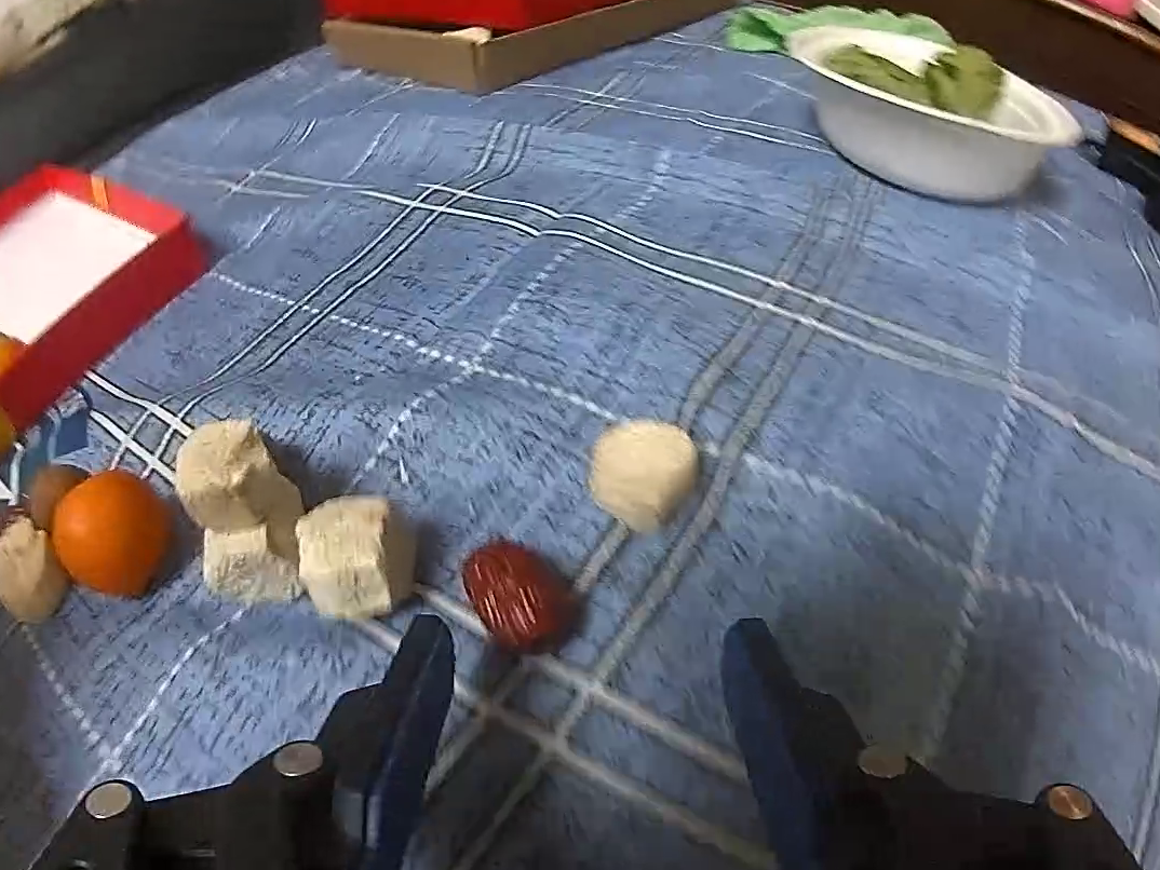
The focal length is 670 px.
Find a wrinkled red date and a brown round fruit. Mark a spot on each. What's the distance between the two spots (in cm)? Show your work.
Wrinkled red date: at (518, 598), depth: about 13.4 cm
Brown round fruit: at (56, 480), depth: about 15.5 cm
Difference in the image plane: about 14.9 cm
Depth difference = 15.5 - 13.4 = 2.1 cm
Straight-line distance = sqrt(difference in the image plane^2 + depth difference^2) = sqrt(14.9^2 + 2.1^2) = 15.0 cm
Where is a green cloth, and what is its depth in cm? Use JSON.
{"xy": [753, 27], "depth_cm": 39.4}
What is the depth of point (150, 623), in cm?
14.6
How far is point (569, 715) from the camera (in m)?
0.131
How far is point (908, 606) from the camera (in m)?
0.140
